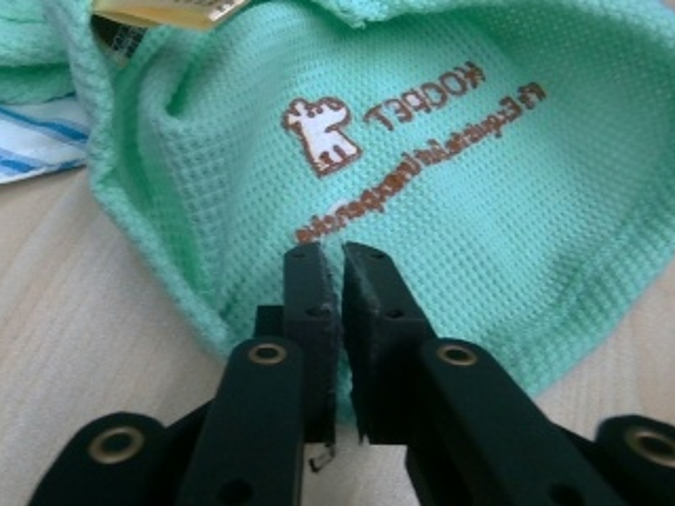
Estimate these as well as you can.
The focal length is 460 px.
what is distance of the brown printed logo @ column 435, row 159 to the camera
Approx. 12.0 centimetres.
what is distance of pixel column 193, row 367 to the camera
Approx. 10.1 centimetres.
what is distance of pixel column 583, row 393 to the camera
Approx. 12.0 centimetres.
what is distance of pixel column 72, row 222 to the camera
Approx. 10.9 centimetres.
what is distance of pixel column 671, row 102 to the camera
Approx. 12.7 centimetres.
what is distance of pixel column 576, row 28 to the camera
Approx. 13.1 centimetres.
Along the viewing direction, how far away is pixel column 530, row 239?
Approx. 11.9 centimetres.
